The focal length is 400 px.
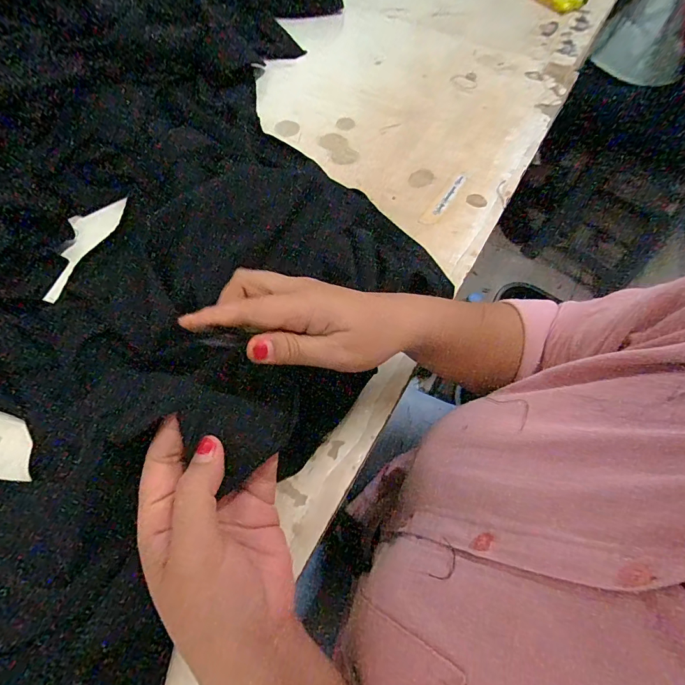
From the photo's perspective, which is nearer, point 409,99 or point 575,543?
point 575,543

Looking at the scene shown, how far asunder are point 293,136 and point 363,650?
0.585 meters

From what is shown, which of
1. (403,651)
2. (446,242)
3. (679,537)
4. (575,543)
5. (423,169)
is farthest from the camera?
(423,169)

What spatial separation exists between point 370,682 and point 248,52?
0.810 meters

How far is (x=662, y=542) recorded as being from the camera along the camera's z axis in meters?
0.163

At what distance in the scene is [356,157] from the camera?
0.576 metres

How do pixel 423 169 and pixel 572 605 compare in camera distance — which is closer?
pixel 572 605

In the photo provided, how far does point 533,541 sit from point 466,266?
332 mm

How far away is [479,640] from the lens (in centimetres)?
19.2

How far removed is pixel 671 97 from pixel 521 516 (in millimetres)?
1104

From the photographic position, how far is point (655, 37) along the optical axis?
87.1 centimetres

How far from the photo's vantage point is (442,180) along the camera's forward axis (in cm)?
55.7

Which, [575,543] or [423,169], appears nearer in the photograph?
[575,543]

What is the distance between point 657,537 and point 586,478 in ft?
0.130

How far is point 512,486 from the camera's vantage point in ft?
0.766

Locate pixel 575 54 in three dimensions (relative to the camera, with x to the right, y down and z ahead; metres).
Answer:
(0.408, -0.504, 0.708)

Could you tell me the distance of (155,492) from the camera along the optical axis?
0.668 feet

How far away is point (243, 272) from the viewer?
264 mm

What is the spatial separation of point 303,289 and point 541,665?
8.53 inches

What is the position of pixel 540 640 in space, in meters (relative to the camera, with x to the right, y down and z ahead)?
(0.085, 0.128, 0.174)

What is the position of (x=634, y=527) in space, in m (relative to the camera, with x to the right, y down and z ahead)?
(0.126, 0.080, 0.174)

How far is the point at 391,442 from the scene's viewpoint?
20.57 inches

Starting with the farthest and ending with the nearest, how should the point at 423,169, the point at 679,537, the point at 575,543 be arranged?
the point at 423,169
the point at 575,543
the point at 679,537
